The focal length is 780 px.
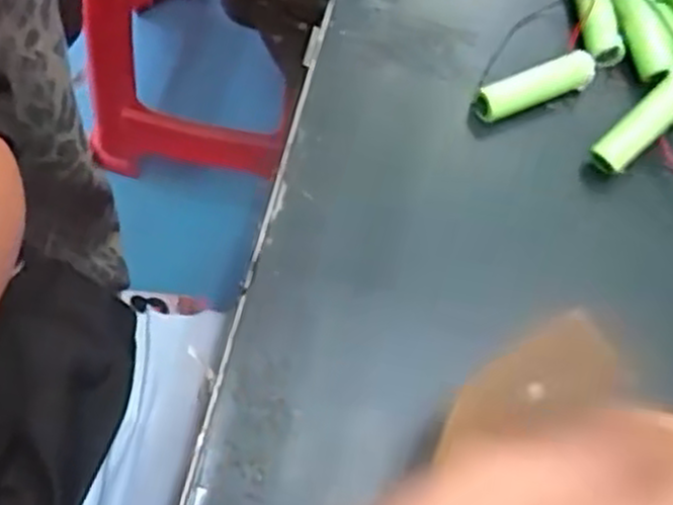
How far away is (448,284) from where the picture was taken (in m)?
0.355

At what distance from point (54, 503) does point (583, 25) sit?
32.6cm

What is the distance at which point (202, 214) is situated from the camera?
1.226 metres

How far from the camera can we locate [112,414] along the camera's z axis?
389mm

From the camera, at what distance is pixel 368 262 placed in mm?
345

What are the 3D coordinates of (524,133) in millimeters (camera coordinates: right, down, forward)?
(79, -51, 353)

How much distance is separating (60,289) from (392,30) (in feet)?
0.756

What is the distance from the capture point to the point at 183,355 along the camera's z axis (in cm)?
45.5

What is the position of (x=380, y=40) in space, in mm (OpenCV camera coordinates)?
(18, -94, 360)

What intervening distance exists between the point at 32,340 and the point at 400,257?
19.7 centimetres

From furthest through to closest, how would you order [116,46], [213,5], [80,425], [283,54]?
[213,5] > [116,46] > [283,54] > [80,425]

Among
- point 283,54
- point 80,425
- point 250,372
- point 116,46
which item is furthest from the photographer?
point 116,46

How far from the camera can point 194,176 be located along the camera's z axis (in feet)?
3.959

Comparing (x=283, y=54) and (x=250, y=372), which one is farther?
(x=283, y=54)

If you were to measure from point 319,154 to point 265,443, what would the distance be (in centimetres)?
12.3

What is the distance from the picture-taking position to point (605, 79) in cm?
36.3

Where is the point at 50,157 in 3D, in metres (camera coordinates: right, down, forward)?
(-0.175, -0.058, 0.463)

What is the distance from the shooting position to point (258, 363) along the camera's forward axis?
28.8 cm

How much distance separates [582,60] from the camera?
34.9 cm

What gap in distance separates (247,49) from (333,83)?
1.043m

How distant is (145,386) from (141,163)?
0.826 metres

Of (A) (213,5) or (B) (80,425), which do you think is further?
(A) (213,5)

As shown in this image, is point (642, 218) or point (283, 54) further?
point (283, 54)
